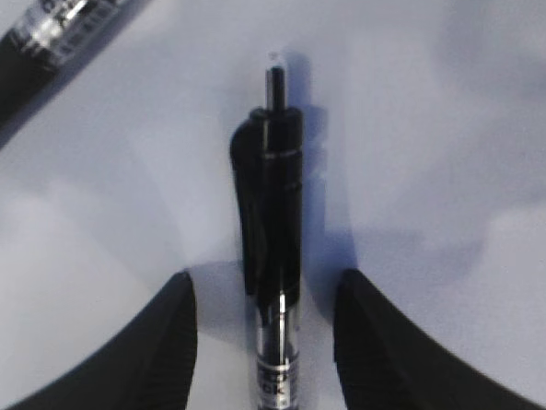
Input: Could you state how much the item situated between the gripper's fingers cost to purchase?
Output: The purchase price cannot be determined from the photograph.
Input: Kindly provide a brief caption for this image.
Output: Black Pen Between Gripper Fingers
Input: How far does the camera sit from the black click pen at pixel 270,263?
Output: Its depth is about 106mm.
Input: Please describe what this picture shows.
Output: A black pen with a clear lower barrel lies on a pale surface between two dark gripper fingers, with part of another dark and clear object visible in the upper left corner.
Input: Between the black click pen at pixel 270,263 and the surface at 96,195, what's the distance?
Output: I'd say 46mm.
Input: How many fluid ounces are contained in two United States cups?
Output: Two United States cups contain 16 United States fluid ounces.
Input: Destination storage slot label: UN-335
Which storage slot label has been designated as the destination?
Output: The designated destination storage slot label is UN-335.
